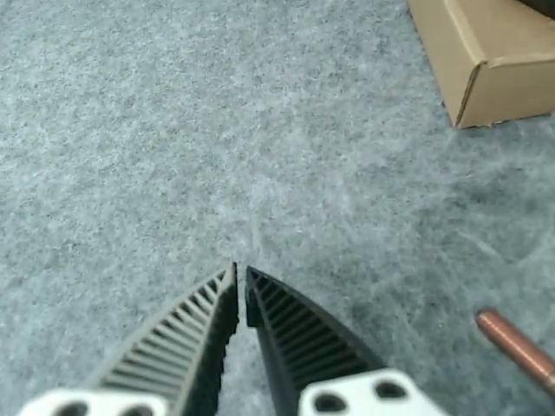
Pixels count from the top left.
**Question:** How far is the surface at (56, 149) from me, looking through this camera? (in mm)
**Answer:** 209 millimeters from the camera.

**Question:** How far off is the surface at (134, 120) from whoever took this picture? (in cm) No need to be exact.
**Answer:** I'd estimate 21 centimeters.

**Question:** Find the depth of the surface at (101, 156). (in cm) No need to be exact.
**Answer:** It's roughly 20 centimeters from the lens.

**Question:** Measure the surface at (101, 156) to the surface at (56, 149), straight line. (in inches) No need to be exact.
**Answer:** Estimated: 1 inch.

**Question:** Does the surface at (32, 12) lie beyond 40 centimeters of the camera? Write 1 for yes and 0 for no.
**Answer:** 0

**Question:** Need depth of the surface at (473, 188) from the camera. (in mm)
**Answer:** Close to 167 millimeters.

